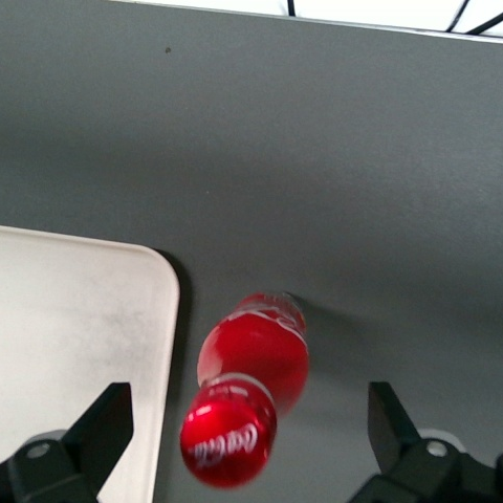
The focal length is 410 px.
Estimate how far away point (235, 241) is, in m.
0.296
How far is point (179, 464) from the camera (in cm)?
29.9
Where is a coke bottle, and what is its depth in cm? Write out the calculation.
Pixel: (253, 356)
Opposite edges: (197, 372), (293, 404)
Span in the image = √((293 − 197)² + (404 − 372)²) = 101 px
Real span ≈ 4.2 cm
Distance = focal length × real span ÷ span in the image = 410 × 4.2 ÷ 101 = 17.0 cm
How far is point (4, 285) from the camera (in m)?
0.304
